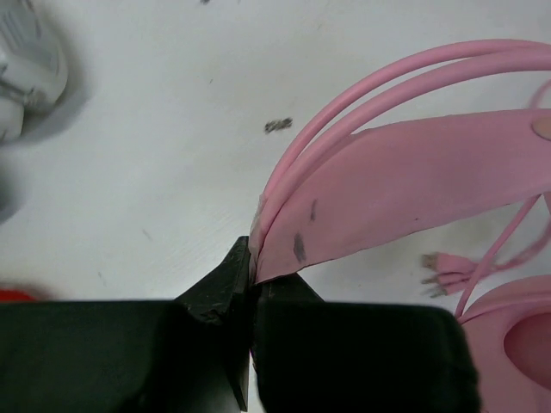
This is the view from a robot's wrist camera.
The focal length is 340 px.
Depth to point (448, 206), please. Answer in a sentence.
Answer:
The camera is 3.6 in from point (448, 206).
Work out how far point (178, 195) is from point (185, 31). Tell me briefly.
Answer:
Best guess: 7.2 in.
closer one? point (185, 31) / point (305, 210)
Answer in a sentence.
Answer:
Point (305, 210) is the nearer one.
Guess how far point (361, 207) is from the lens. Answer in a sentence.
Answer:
It's 3.9 in away.
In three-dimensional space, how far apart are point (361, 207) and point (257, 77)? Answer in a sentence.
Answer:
My estimate is 11.6 in.
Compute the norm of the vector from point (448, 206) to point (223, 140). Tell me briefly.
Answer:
Straight line: 11.3 in.
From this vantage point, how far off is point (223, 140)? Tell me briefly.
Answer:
13.8 in.
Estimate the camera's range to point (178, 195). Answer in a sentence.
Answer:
It's 13.7 in away.
